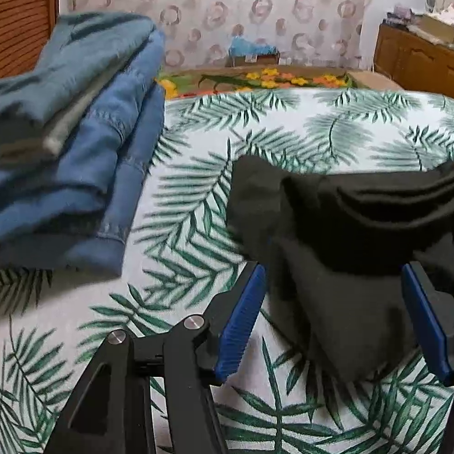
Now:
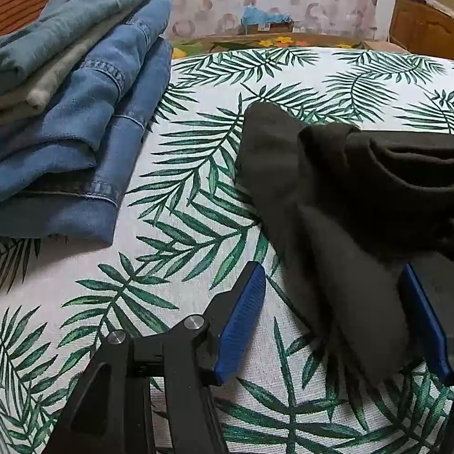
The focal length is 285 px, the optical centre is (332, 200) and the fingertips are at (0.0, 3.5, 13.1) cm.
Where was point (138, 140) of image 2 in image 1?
[139, 184]
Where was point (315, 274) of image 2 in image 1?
[296, 298]
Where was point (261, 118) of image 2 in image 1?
[247, 170]
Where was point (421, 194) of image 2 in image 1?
[385, 230]
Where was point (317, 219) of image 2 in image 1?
[297, 255]
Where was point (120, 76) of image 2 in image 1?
[122, 125]
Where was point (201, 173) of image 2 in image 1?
[197, 215]
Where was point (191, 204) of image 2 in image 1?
[189, 243]
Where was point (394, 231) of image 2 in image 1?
[360, 264]
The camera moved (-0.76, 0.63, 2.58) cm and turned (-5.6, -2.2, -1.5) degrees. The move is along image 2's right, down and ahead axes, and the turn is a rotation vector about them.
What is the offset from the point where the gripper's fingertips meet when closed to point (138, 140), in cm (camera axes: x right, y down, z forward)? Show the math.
Same point in image 1: (139, 184)
Lens distortion: large, but it has little effect on this depth
Without the rotation = (139, 184) rotated by (5.6, 2.2, 1.5) degrees = (153, 152)
Disparity in x = 153 - 138 = 15 px
Pixels from centre = 153 - 332 = -179 px
Depth = (focal length * move right - pixels from centre * move ahead) / disparity = (285 * (-0.76) - (-179) * 2.58) / 15 = (-216.6 - (-461.82)) / 15 = 245.22 / 15 = 16.3 cm
Right of the camera ≈ -13.7 cm
Down from the camera ≈ -4.2 cm
From the fingertips = (right, down, depth) - fingertips = (-13.7, -4.2, 16.3) - (0.0, 3.5, 13.1) = (-13.7, -7.7, 3.2) cm
If I closed now, would that point be between the fingertips? no
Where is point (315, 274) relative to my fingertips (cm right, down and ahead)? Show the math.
Same point in image 1: (296, 298)
Lens distortion: too large to triangulate
Depth by eye ≈ 11.7 cm
Right of the camera = (x - centre x) * depth / focal length = (315 - 332) * 11.7 / 285 = -0.7 cm
Down from the camera = (y - centre y) * depth / focal length = (274 - 200) * 11.7 / 285 = 3.0 cm
From the fingertips = (right, down, depth) - fingertips = (-0.7, 3.0, 11.7) - (0.0, 3.5, 13.1) = (-0.7, -0.5, -1.4) cm
If I closed now, would that point be between the fingertips? yes
